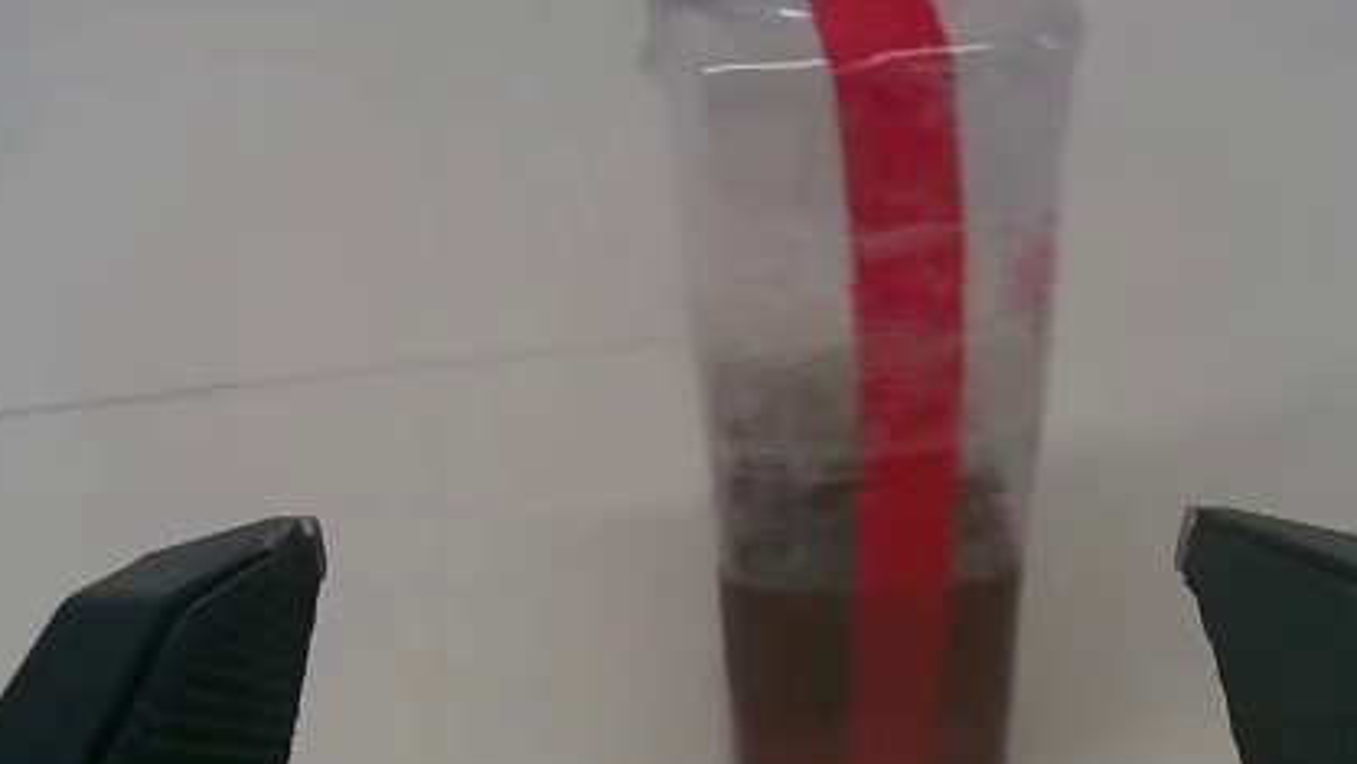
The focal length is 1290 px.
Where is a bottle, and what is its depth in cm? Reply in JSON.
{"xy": [862, 47], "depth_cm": 13.3}
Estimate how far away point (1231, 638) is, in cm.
9.6
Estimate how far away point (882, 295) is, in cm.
14.8
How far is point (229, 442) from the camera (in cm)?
30.4
